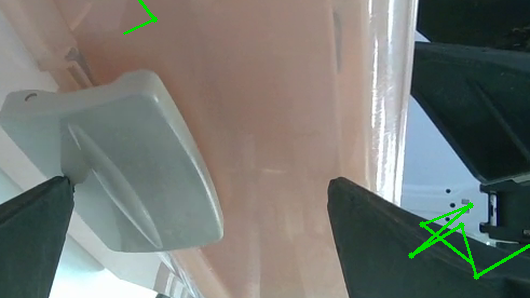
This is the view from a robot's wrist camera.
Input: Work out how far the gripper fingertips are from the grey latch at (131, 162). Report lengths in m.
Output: 0.029
